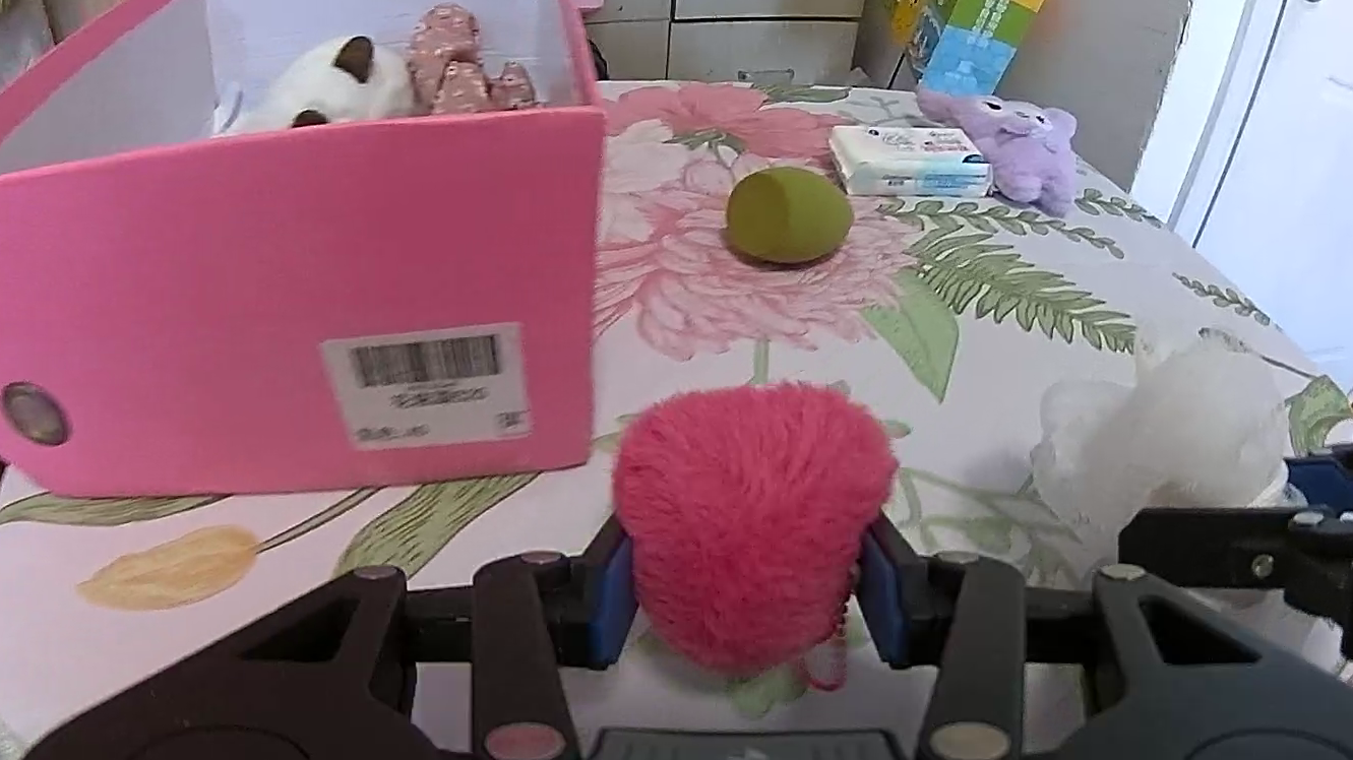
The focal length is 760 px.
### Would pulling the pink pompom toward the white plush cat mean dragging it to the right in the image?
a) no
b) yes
a) no

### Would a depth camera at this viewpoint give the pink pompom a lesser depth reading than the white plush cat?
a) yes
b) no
a) yes

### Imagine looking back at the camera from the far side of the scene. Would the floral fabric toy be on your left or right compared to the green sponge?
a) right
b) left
a) right

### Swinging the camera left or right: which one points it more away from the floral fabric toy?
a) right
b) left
a) right

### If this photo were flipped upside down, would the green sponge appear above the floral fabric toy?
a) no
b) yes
b) yes

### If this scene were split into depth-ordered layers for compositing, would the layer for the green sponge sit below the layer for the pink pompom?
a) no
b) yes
b) yes

